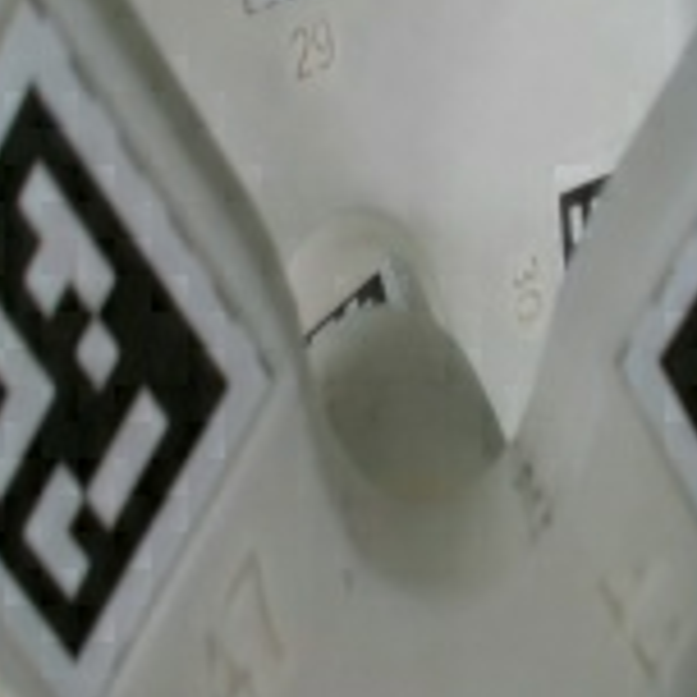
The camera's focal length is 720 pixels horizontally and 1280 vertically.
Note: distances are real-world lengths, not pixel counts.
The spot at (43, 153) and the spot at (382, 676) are 3.4 cm apart.
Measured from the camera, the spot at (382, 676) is 6.0 cm away.
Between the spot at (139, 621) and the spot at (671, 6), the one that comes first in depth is the spot at (139, 621).
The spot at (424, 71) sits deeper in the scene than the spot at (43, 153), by 11.6 cm.
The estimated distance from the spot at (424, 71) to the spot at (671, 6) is 5.8 cm.
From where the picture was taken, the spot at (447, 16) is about 16.4 cm away.
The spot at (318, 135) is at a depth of 16.6 cm.
